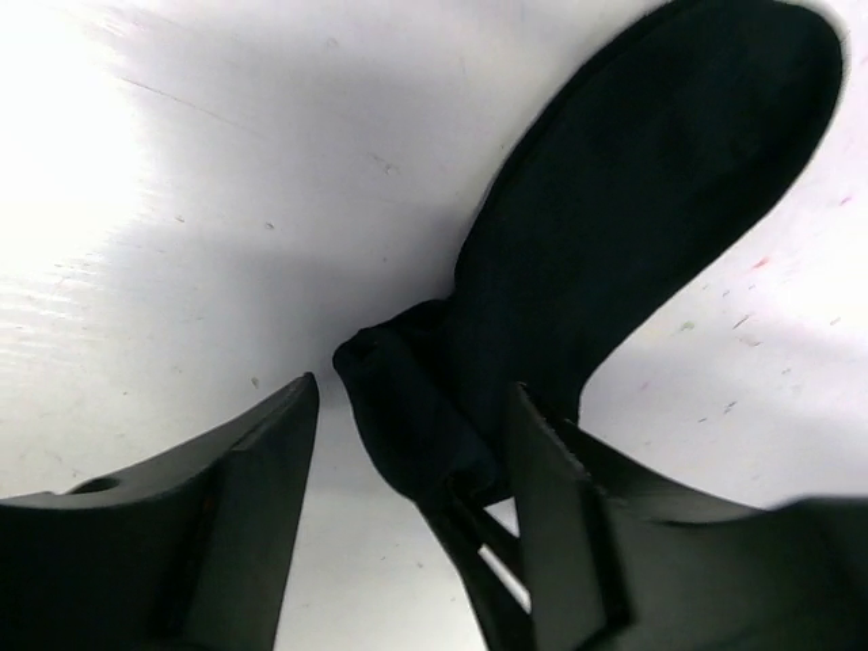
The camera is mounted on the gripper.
Query: State the lateral offset of the partly black knitted sock seen at (680,134) with respect to the gripper tips. [mm]
Result: Right: 84 mm.
Query: How far must the end effector move forward until its tips are level with the partly black knitted sock seen at (680,134)? [mm]
Result: Approx. 75 mm.
